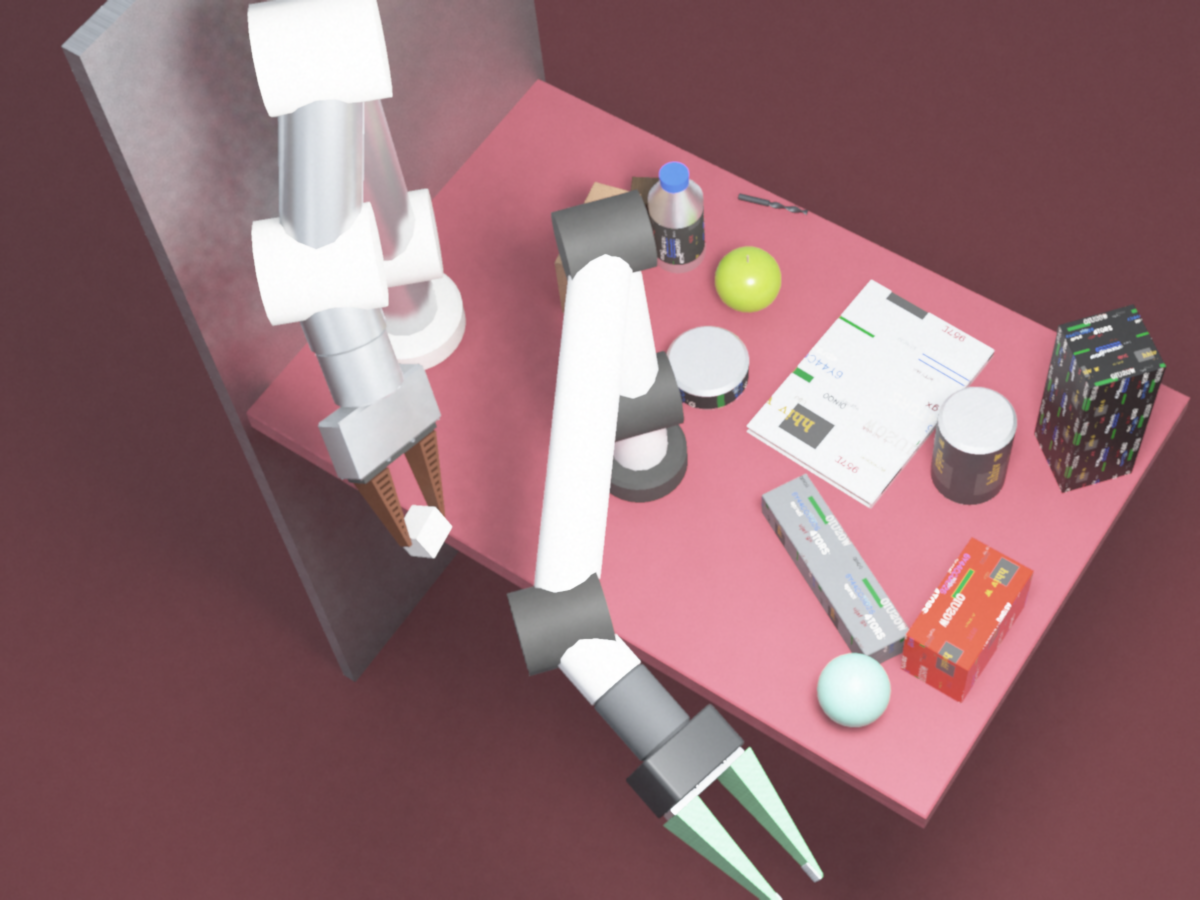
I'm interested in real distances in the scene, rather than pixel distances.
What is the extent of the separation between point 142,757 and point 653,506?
38.59 inches

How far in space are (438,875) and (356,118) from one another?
1.197 m

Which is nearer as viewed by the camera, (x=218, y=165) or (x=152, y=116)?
(x=152, y=116)

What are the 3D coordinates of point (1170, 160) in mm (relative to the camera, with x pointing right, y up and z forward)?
(860, 436, 2987)

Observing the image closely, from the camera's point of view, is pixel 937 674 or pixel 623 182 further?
pixel 623 182

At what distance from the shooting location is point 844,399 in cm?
201.1

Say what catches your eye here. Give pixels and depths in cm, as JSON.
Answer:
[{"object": "ball", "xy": [853, 690], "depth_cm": 179.3}, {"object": "bottle", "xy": [677, 219], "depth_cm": 203.7}]

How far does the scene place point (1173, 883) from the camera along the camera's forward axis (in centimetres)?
243.3

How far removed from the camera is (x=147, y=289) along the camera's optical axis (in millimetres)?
3002

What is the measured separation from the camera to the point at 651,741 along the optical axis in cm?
165.7

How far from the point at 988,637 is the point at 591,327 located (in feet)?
1.504

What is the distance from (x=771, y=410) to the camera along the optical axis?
2.010 m

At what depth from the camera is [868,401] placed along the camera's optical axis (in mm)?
2007

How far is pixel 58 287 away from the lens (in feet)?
9.895

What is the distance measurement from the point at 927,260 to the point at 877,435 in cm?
99.8

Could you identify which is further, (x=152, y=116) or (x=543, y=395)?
(x=543, y=395)

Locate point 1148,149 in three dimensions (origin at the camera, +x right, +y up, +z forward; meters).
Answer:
(0.830, 0.455, 3.000)

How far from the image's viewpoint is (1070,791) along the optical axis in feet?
8.206
